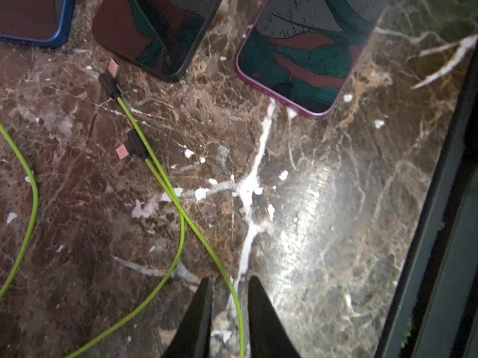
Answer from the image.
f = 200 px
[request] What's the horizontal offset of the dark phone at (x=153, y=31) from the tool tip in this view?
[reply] Approximately 52 millimeters left.
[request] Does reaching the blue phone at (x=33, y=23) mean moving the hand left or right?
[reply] Hmm, left.
